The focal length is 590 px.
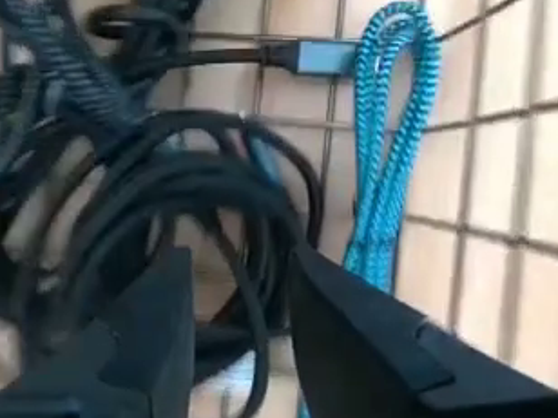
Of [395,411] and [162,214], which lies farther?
[162,214]

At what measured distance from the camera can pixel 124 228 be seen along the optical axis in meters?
0.184

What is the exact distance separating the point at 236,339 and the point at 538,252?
0.323ft

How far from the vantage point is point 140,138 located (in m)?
0.188

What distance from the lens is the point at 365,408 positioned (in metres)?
0.077

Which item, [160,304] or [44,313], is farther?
[44,313]

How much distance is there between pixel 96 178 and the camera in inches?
7.81

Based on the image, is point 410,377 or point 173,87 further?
point 173,87

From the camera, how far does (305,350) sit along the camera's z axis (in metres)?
0.098

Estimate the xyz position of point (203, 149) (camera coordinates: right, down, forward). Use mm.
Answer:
(-26, -21, 201)

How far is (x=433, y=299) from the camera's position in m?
0.202

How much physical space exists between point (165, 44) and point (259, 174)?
0.055m

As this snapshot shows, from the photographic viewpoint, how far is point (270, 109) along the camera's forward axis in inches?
8.14

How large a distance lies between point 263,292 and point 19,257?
0.282 ft

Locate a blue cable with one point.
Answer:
(392, 136)

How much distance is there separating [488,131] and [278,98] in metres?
0.068

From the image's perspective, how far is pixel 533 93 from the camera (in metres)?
0.198

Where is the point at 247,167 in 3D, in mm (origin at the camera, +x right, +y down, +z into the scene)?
(-11, -14, 192)
